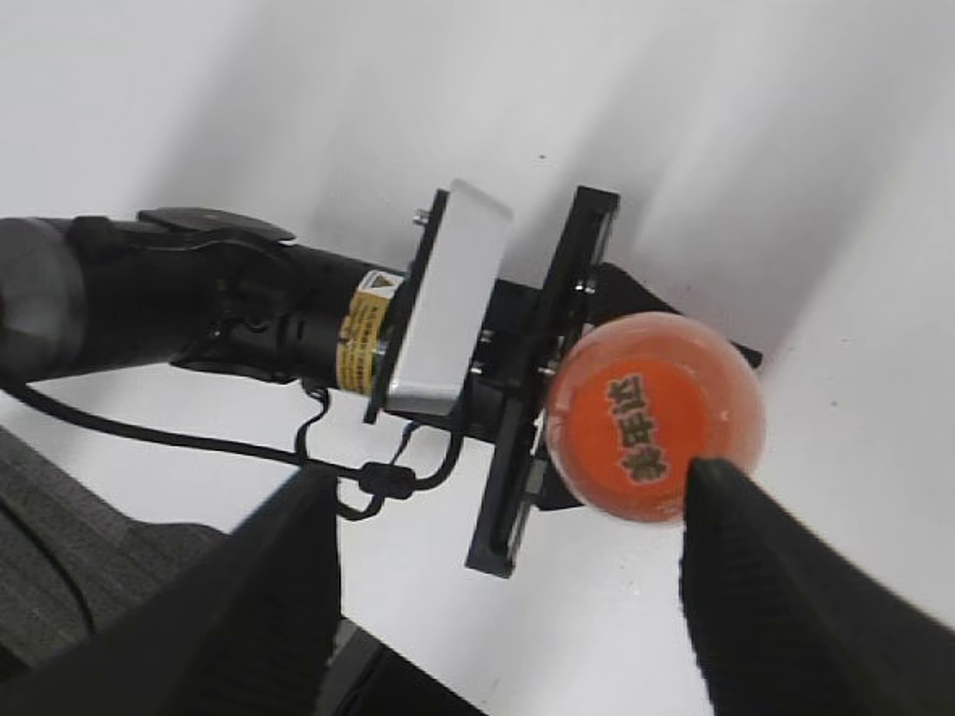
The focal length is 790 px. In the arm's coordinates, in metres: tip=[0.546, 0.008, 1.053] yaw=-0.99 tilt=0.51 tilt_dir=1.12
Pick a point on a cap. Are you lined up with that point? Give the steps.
Cap: pixel (652, 416)
Where the gripper would land: (574, 476)
Offset right in the image ≈ 0.017 m
Offset up in the image ≈ 0.014 m
Image right, in the arm's axes = (cos(yaw), sin(yaw)) = (cos(-0.99), sin(-0.99)) = (0.549, -0.836)
Image up, in the arm's axes = (-sin(yaw), cos(yaw)) = (0.836, 0.549)
Move = offset right × image right + offset up × image up = 0.017 × (0.549, -0.836) + 0.014 × (0.836, 0.549) = (0.021, -0.007) m
New position = tip + move = (0.546, 0.008) + (0.021, -0.007) = (0.567, 0.001) m
Length of the move = √(0.021² + (-0.007)²) = 0.022 m
Lined up (within 0.02 m)? 0.022 ≥ 0.02, so no
